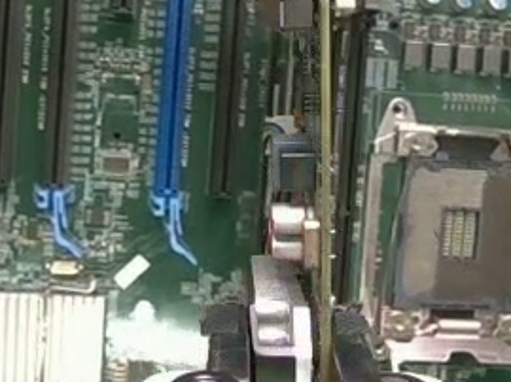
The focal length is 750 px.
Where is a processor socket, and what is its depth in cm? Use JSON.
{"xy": [466, 227], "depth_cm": 29.2}
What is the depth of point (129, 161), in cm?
27.6
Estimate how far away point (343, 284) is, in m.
0.286
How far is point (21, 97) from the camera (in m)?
0.272
